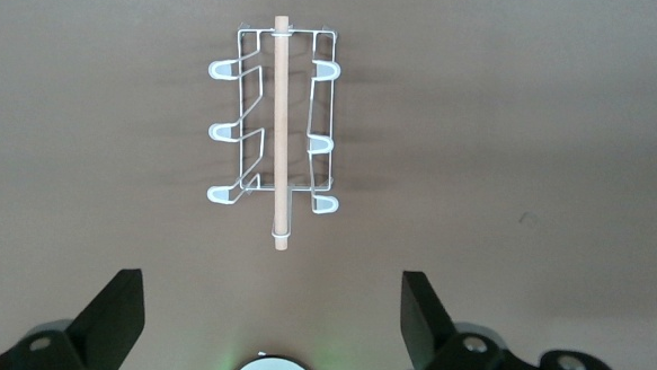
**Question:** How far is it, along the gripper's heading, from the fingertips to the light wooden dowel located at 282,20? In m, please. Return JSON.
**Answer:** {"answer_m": 0.274}

